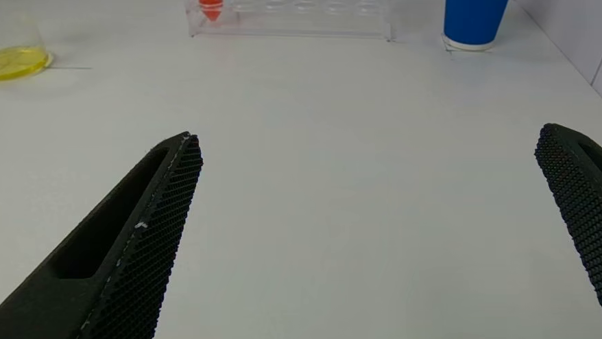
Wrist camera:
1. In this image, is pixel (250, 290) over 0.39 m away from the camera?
no
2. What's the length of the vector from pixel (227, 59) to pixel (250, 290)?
29.4 cm
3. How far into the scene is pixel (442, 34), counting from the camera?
52.4 cm
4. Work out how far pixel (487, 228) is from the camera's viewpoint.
28.5 cm
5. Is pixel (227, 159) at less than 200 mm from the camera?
no
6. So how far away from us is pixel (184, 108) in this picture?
40.5 cm
